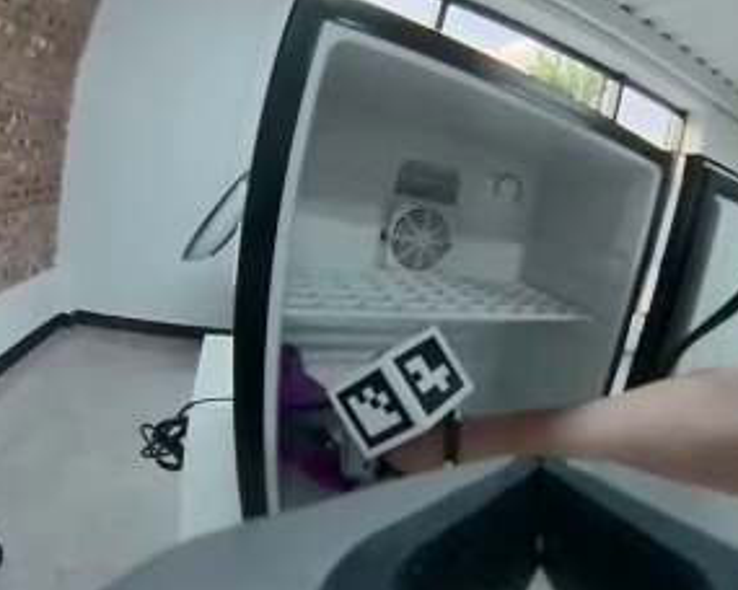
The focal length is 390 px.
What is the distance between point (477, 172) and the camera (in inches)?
18.34

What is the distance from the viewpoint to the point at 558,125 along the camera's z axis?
267 mm

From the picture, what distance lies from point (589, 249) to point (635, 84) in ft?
11.094

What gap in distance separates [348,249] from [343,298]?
129 millimetres

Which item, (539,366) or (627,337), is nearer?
(627,337)

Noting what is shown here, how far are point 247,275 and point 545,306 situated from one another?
0.311 meters

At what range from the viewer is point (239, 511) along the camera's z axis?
407 millimetres

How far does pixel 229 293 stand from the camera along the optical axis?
2563 mm

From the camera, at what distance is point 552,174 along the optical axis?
457 millimetres

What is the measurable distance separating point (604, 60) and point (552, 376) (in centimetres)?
317.8

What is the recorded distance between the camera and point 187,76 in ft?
6.985

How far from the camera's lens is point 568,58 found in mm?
2453

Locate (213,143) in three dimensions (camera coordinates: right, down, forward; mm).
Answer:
(-928, -835, 2279)

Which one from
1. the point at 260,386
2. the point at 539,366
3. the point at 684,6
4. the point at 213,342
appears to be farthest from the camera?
the point at 684,6

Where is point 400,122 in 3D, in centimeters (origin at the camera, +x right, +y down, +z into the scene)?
(2.6, -19.1, 42.2)

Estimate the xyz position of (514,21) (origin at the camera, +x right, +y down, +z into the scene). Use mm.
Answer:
(891, -1999, 2330)

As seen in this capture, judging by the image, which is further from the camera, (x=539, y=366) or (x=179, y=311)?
(x=179, y=311)

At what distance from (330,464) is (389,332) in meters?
0.199

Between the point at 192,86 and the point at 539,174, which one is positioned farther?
the point at 192,86

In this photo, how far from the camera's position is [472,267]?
0.501 meters

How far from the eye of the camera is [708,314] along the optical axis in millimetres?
314

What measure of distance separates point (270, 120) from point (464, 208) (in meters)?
0.308

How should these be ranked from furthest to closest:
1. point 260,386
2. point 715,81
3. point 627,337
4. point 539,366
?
point 715,81 > point 539,366 > point 627,337 > point 260,386
